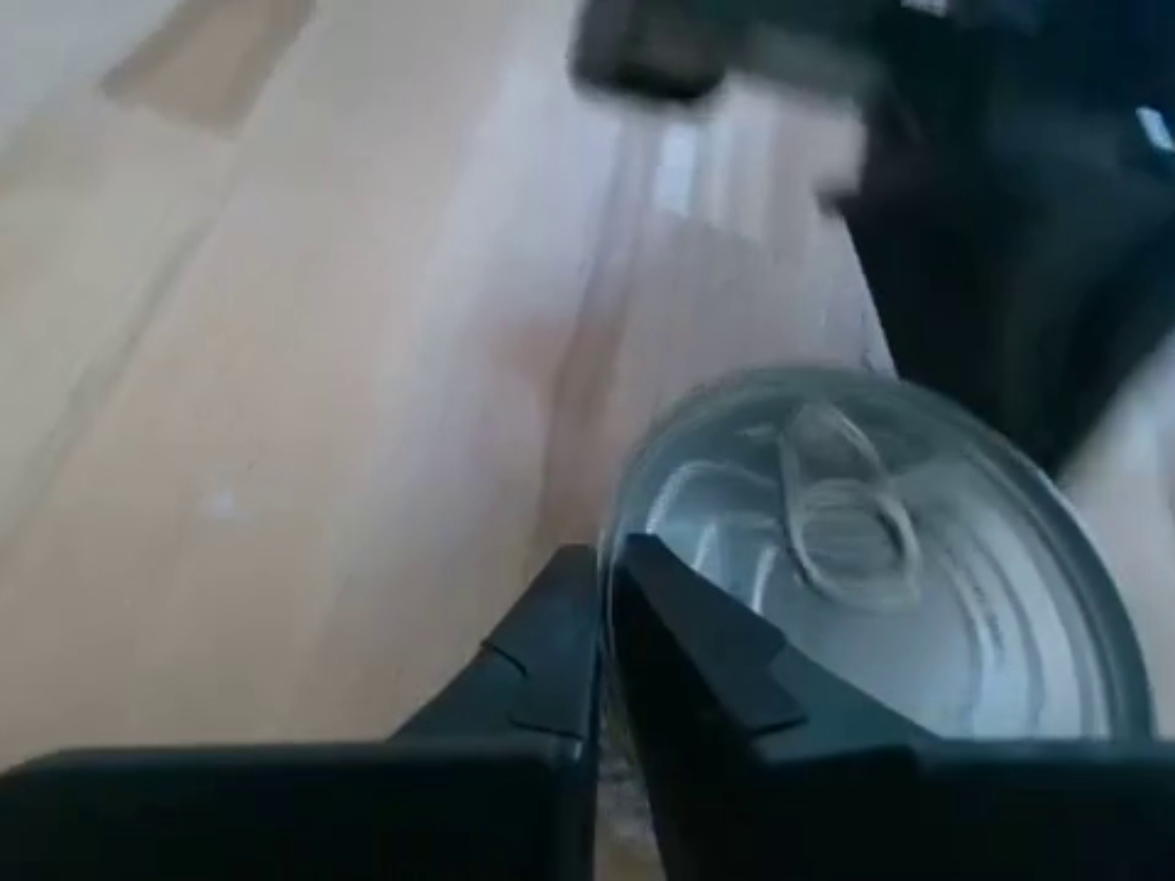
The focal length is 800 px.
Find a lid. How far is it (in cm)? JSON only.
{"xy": [848, 502], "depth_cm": 11.9}
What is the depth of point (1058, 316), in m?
0.12
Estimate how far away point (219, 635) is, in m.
0.10
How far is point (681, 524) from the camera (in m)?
0.11
